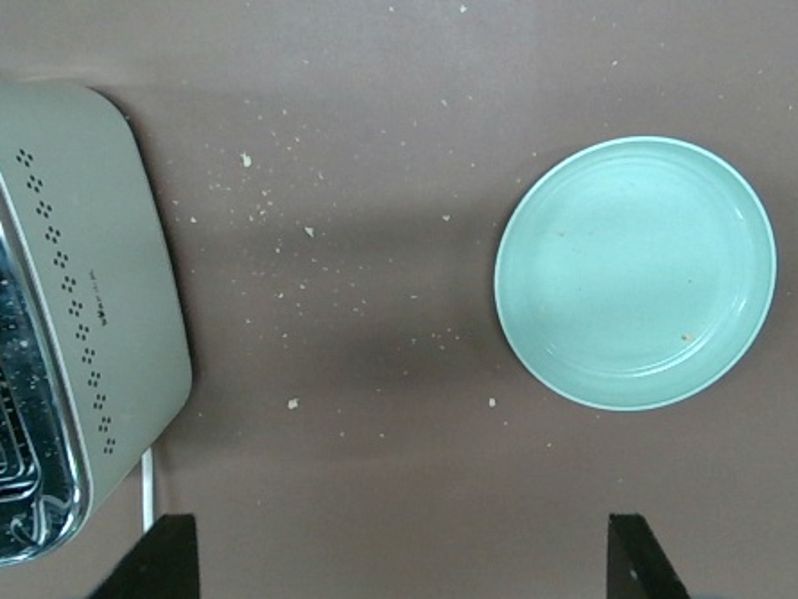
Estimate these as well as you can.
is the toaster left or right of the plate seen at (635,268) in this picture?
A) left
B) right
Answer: A) left
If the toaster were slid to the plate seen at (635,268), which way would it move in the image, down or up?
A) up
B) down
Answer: A) up
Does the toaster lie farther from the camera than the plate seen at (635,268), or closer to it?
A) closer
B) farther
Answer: A) closer
